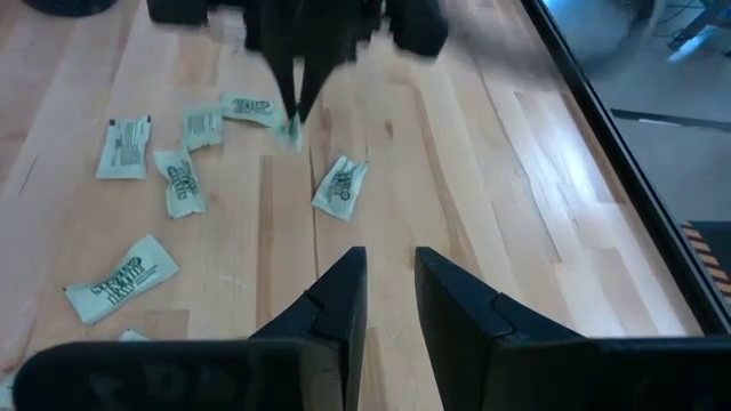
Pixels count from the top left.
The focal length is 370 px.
- the stray packet seen at (x=145, y=267) → the sweetener packet seen at (x=201, y=118) length: 142 mm
- distance camera to the sweetener packet seen at (x=201, y=118): 330 mm
- the sweetener packet seen at (x=201, y=118) real width: 32 mm
